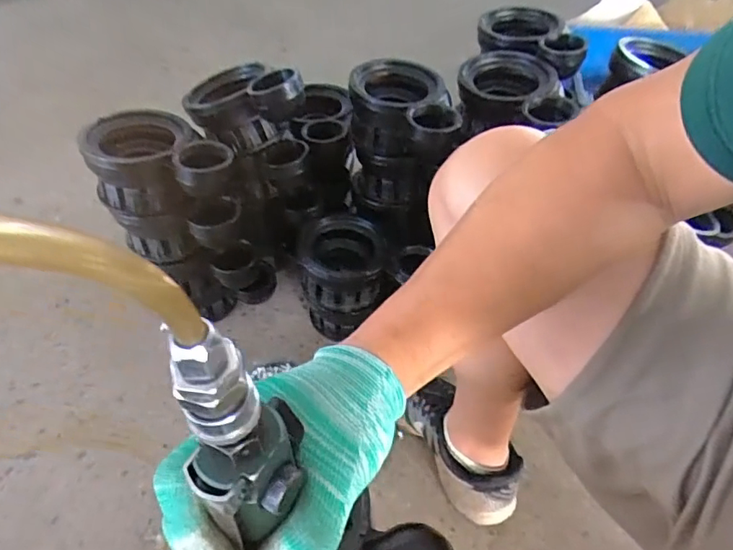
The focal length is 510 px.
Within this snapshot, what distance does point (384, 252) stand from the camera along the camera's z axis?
2.653 feet

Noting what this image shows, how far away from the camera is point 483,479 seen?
65.5 centimetres

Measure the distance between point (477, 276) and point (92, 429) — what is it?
712 millimetres

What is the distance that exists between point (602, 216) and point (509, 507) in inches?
19.75

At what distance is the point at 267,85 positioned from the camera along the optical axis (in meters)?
0.67

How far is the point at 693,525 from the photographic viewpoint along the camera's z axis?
0.37 meters

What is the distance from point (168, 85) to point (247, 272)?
2.882ft

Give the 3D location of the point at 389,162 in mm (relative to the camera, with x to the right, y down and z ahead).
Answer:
(35, -175, 796)

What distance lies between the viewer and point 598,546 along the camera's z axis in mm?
690

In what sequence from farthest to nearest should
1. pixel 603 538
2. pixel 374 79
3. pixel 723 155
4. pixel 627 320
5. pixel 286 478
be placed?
1. pixel 374 79
2. pixel 603 538
3. pixel 627 320
4. pixel 723 155
5. pixel 286 478

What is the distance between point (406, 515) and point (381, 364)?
0.51m

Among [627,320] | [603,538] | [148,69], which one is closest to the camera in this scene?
[627,320]

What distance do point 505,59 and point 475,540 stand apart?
2.376 ft

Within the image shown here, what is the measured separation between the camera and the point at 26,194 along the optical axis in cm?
105.5

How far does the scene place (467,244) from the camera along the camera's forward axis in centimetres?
31.6

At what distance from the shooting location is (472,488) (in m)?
0.67

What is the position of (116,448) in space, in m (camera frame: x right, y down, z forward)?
(-0.375, 0.259, 0.744)

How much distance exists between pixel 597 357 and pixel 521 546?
41.3 centimetres

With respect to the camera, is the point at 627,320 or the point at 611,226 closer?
the point at 611,226

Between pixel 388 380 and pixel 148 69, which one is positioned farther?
pixel 148 69

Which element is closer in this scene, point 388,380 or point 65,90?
point 388,380

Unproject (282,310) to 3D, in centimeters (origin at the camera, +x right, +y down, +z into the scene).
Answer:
(-15.3, 6.5, 91.6)

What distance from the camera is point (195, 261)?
77.3 cm
